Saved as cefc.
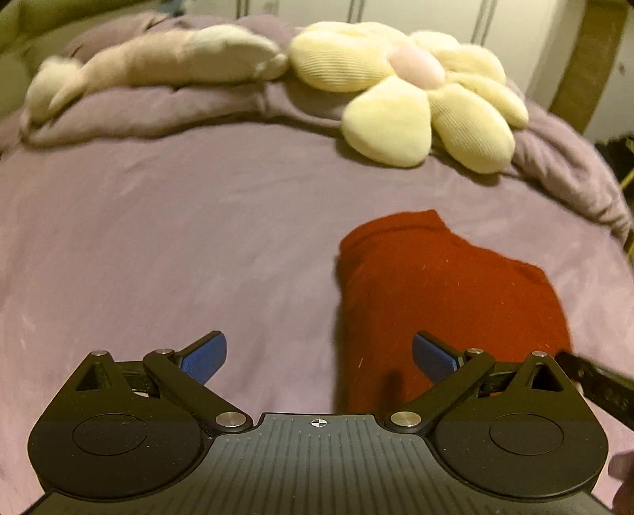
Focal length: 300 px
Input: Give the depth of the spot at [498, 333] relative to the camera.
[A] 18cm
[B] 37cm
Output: [A] 18cm
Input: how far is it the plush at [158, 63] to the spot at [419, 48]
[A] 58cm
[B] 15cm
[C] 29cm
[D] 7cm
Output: [A] 58cm
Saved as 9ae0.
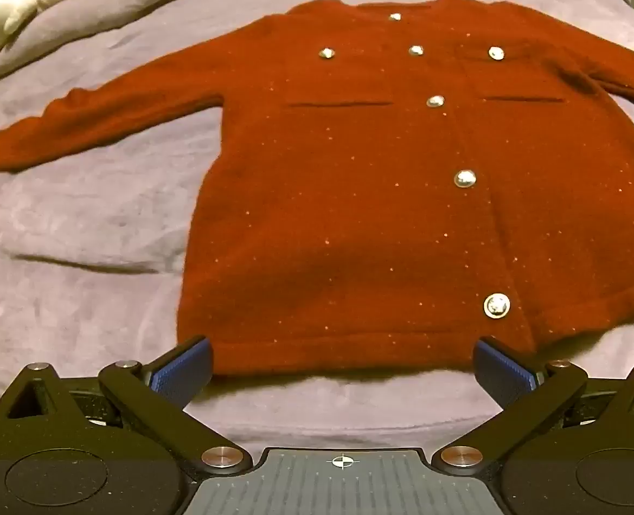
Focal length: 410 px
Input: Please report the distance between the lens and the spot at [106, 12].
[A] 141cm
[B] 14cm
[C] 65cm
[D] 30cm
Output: [C] 65cm
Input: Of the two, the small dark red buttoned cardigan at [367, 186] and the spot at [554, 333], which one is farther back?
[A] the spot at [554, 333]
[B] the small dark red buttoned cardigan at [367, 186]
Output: [B] the small dark red buttoned cardigan at [367, 186]
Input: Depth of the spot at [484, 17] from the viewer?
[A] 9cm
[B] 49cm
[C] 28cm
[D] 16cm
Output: [B] 49cm
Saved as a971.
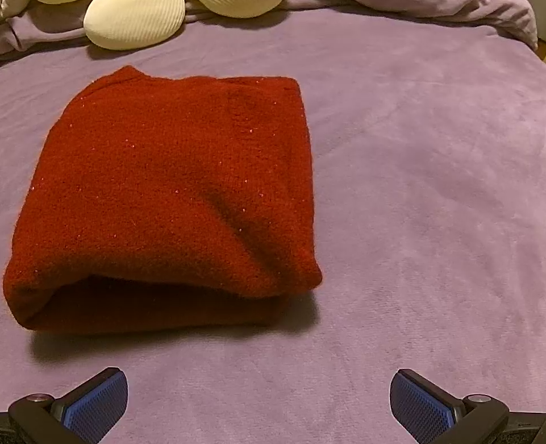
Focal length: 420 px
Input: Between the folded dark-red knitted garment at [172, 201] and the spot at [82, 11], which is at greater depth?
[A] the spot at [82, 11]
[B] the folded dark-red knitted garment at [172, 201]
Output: [A] the spot at [82, 11]
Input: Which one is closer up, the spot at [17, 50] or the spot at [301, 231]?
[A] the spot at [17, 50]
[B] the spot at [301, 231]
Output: [B] the spot at [301, 231]
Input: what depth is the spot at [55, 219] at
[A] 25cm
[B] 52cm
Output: [A] 25cm
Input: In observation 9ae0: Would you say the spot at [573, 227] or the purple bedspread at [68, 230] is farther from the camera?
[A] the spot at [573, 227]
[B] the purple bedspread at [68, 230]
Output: [B] the purple bedspread at [68, 230]
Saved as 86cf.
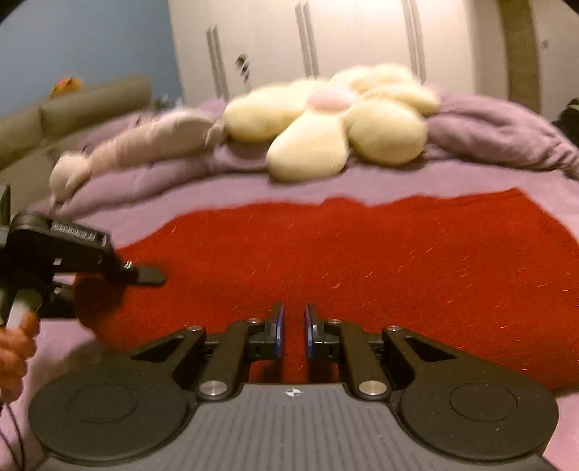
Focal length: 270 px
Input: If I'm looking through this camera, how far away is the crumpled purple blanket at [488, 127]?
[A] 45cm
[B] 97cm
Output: [A] 45cm
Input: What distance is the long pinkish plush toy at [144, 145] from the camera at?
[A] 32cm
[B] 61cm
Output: [B] 61cm
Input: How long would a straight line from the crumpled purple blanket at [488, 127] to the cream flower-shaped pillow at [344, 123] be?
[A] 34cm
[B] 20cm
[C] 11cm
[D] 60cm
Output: [A] 34cm
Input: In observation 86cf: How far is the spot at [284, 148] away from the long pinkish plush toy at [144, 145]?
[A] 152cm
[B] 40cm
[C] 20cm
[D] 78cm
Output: [B] 40cm
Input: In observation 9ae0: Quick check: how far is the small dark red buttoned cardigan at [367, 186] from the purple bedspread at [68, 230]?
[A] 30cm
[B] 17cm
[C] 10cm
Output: [A] 30cm
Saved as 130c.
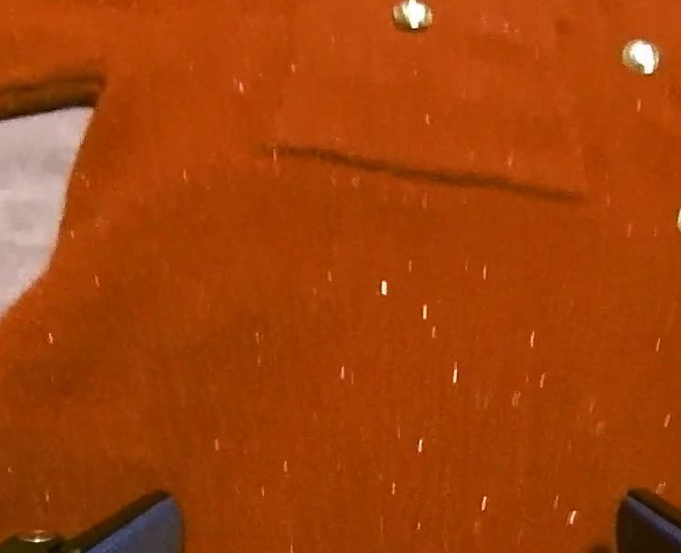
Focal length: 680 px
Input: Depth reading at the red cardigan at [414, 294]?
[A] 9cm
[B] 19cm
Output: [B] 19cm
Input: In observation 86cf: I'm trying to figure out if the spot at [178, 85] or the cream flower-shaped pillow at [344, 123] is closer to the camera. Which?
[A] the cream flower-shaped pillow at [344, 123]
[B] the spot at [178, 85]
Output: [A] the cream flower-shaped pillow at [344, 123]
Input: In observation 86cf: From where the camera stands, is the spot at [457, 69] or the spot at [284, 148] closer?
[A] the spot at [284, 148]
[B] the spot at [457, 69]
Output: [A] the spot at [284, 148]
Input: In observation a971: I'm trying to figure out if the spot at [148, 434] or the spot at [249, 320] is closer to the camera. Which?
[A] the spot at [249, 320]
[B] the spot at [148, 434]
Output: [B] the spot at [148, 434]
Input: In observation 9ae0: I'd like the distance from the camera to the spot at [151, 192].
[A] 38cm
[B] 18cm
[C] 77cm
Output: [A] 38cm
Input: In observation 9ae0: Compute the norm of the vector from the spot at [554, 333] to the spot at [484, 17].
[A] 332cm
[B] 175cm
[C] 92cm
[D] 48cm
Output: [D] 48cm
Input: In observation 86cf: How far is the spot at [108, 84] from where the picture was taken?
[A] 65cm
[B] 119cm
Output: [B] 119cm
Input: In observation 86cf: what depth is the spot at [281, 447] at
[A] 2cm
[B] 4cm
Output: [B] 4cm
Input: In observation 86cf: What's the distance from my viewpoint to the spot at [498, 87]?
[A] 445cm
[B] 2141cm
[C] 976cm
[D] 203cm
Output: [D] 203cm
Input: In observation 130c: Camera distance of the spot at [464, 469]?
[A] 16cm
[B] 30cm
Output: [A] 16cm
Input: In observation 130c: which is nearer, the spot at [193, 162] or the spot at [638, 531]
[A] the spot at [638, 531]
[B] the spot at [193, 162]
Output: [A] the spot at [638, 531]
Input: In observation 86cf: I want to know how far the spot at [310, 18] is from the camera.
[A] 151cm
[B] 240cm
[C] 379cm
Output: [A] 151cm
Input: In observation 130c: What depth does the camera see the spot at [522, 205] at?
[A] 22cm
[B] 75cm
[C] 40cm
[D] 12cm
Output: [A] 22cm
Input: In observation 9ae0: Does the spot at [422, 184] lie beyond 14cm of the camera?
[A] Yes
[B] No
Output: [A] Yes
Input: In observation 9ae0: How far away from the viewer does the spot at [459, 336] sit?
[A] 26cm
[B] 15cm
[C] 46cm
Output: [A] 26cm
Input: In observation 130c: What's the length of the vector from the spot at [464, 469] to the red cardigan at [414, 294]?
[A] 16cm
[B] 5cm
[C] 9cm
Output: [B] 5cm
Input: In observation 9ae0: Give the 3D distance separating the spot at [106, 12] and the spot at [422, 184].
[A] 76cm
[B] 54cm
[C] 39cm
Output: [A] 76cm
